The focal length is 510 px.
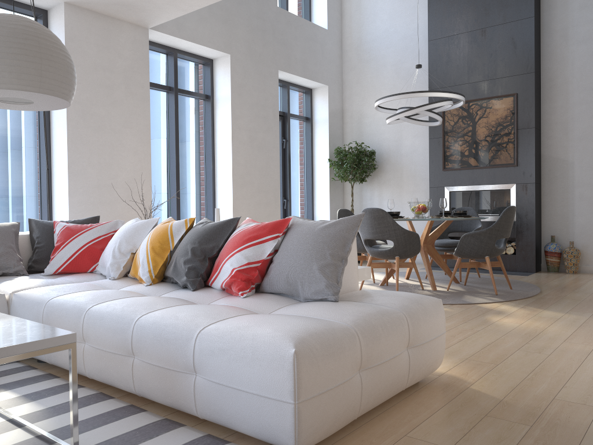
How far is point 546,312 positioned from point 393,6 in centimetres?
602

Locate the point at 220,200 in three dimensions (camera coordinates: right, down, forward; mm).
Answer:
(-1058, -310, 7138)

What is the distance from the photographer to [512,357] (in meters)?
2.97

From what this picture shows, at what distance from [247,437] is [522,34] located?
6782 millimetres

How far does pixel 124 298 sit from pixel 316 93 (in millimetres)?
6865

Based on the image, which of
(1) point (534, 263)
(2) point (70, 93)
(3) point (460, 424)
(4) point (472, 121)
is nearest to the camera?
(3) point (460, 424)

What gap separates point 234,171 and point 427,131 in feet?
10.5

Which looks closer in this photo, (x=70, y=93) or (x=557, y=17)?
(x=70, y=93)

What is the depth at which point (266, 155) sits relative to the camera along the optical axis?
751 centimetres

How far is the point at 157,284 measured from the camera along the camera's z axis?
121 inches

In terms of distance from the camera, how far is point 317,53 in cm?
850

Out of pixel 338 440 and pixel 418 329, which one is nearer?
pixel 338 440

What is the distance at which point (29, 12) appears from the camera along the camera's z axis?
5.26 metres

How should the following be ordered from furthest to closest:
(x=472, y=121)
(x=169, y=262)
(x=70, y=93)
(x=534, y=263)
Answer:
(x=472, y=121) → (x=534, y=263) → (x=169, y=262) → (x=70, y=93)

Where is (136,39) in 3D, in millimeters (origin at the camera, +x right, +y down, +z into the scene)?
(-1809, -2064, 5802)

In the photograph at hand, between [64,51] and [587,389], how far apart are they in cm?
309

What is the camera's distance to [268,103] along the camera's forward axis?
7551 mm

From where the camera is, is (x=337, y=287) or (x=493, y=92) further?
(x=493, y=92)

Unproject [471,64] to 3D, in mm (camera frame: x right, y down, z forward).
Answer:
(2497, -2257, 7344)

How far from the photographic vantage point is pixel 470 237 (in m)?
5.17

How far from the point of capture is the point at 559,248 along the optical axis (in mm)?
6810

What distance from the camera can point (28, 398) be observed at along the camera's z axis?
93.8 inches

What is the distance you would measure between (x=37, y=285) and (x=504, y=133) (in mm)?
6128
